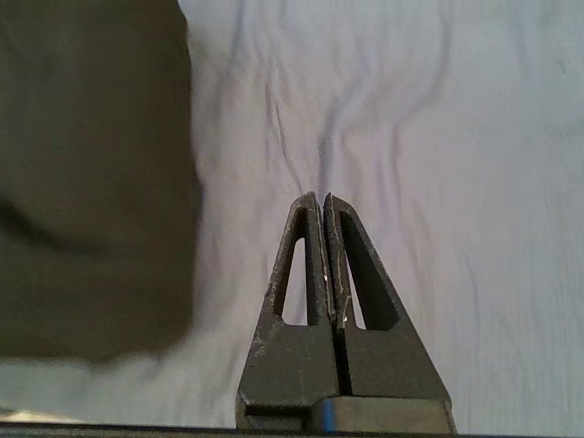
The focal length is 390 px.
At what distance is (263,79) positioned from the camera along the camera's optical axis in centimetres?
44.9

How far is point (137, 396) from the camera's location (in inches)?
14.39

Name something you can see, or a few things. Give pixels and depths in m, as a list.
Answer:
- garment [48,182]: 0.302 m
- bed [504,243]: 0.401 m

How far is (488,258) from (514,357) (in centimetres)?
9.6

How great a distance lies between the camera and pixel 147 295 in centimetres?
31.0

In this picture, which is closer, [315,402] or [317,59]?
[315,402]

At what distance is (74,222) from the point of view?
0.297 m

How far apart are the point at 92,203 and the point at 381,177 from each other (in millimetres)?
276

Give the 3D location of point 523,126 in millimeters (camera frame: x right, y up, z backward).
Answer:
(255, 102, -434)

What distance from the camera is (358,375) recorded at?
72 millimetres

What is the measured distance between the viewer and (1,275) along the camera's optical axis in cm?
28.9

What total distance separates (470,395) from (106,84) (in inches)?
16.90

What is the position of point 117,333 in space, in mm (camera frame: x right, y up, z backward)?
(-132, -87, -295)

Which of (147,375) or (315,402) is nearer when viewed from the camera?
(315,402)

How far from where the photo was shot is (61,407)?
36.5 cm

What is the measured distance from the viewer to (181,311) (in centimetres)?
33.7

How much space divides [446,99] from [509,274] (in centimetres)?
20.1
